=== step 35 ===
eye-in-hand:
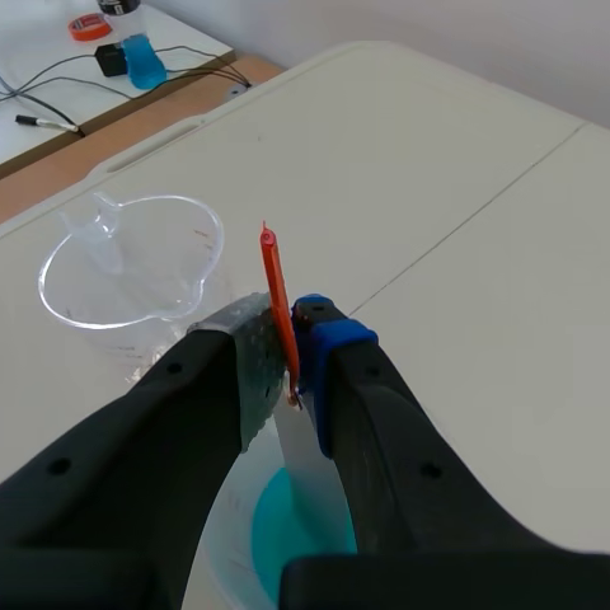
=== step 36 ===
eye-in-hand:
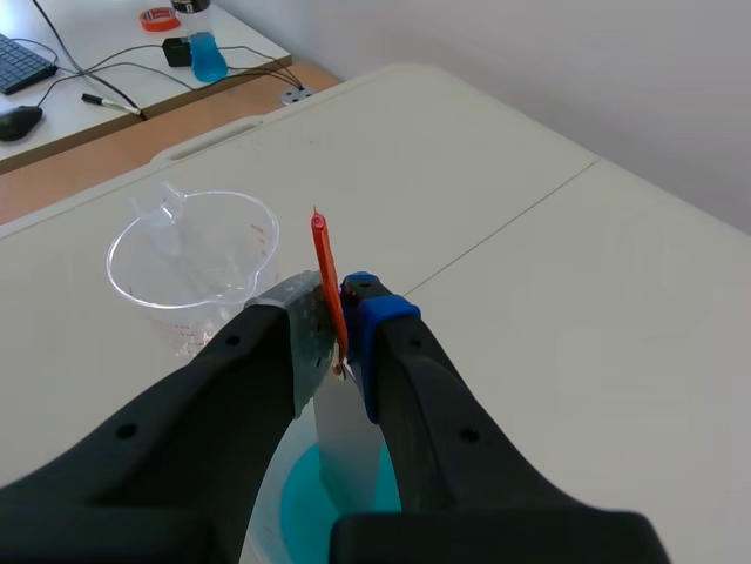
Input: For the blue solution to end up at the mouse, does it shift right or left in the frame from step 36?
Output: left
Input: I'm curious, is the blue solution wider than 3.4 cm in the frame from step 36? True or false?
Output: true
